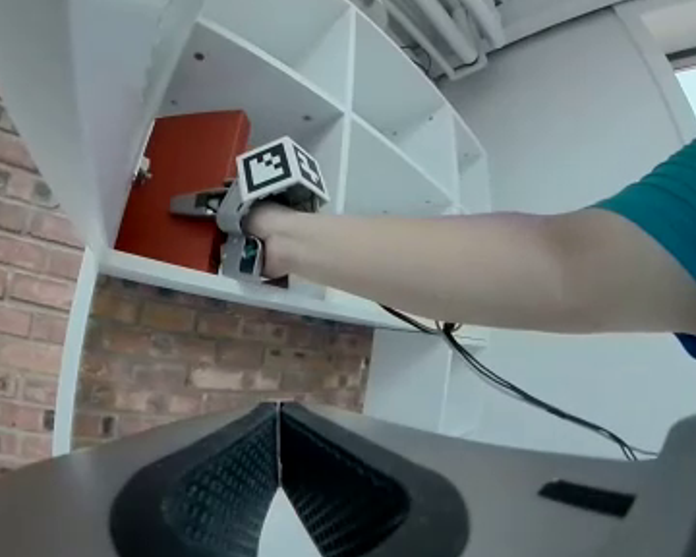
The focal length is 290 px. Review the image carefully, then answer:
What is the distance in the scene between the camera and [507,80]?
4.196ft

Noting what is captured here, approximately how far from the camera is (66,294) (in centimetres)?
36.8

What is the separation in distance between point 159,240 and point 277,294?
182 millimetres

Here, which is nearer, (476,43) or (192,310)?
(192,310)

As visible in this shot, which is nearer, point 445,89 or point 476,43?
point 476,43

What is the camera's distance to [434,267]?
25.3 centimetres

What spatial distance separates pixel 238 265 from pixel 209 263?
0.054 meters

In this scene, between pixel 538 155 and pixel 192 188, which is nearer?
pixel 192 188

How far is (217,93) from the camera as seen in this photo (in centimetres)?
38.7

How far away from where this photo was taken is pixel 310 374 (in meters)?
0.773

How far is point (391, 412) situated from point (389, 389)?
60mm

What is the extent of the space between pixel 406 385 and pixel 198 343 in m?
0.516

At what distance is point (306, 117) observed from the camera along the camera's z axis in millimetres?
460

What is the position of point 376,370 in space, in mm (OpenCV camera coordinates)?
(82, 254, 809)

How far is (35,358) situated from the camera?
32.1 centimetres

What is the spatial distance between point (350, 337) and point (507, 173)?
1.028 metres

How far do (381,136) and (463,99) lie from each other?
1305mm

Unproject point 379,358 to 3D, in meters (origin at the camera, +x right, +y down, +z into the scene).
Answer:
(0.092, 0.222, 0.813)

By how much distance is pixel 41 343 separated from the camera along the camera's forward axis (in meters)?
0.331

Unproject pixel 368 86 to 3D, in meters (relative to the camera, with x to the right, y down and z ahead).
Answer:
(0.077, -0.528, 0.730)

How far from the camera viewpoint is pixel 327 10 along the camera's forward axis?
50.1cm

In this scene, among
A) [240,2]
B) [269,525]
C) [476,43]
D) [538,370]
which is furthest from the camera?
[476,43]

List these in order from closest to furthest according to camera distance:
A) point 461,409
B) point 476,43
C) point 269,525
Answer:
point 269,525, point 461,409, point 476,43
